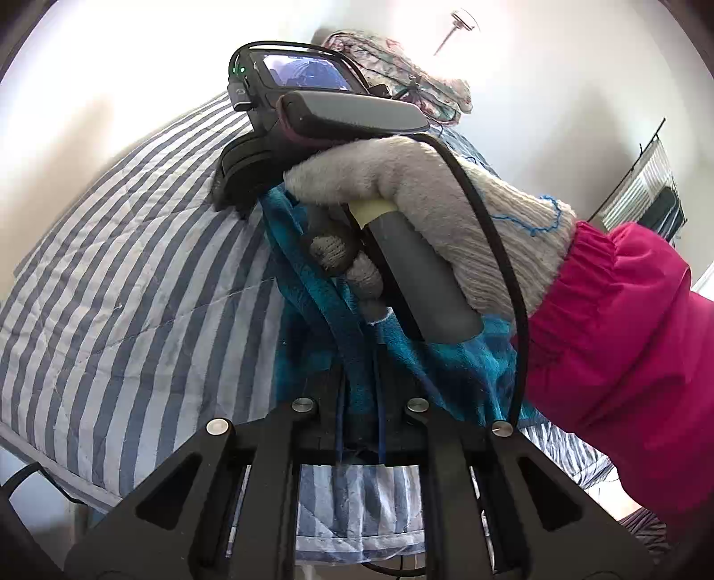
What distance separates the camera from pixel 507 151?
5.327 feet

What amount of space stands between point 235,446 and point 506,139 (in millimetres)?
2144

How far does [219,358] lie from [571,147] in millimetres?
2503

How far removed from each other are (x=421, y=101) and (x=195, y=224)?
1182 mm

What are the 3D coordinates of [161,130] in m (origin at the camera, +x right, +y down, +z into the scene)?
(-0.279, -0.216, 0.268)

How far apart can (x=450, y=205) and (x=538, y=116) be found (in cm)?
217.5

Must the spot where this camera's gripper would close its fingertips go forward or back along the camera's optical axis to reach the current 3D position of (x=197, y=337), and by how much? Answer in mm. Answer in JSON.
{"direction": "forward", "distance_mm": 29}

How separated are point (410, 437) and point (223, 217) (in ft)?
0.785

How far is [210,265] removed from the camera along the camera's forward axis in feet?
0.645

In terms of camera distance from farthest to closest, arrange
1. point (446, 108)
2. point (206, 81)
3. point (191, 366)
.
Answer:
point (446, 108) > point (206, 81) > point (191, 366)

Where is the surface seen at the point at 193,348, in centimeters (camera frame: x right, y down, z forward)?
(-10.8, 4.3, 15.4)

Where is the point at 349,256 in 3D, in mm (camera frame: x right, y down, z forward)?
(-4, -11, 112)

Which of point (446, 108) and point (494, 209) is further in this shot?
point (446, 108)

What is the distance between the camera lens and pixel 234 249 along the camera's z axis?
0.706ft

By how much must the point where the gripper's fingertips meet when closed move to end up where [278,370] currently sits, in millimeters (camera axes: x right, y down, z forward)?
(-53, 23, 40)

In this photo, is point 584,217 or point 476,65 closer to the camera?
point 476,65

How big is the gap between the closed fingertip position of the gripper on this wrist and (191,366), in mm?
109

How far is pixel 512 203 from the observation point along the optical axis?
8.9cm

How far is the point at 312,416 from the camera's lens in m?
0.073

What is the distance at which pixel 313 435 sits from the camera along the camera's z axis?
0.221 ft

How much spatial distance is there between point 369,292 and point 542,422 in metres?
0.273

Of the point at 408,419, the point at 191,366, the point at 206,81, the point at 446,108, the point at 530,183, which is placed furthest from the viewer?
the point at 530,183

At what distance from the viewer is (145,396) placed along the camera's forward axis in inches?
4.68

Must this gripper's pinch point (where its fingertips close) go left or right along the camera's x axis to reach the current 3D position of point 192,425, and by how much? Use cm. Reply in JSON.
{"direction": "left", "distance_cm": 9.8}

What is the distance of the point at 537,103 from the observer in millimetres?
1321

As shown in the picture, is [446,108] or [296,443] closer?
[296,443]

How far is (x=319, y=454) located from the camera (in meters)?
0.063
